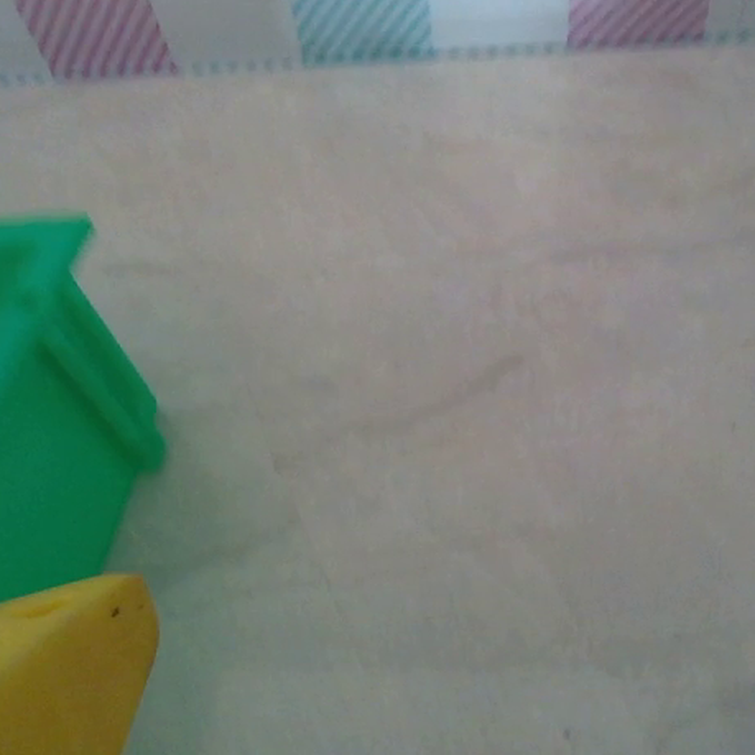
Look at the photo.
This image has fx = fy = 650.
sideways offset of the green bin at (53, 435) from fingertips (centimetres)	left 10.7
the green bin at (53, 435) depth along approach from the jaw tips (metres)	0.071
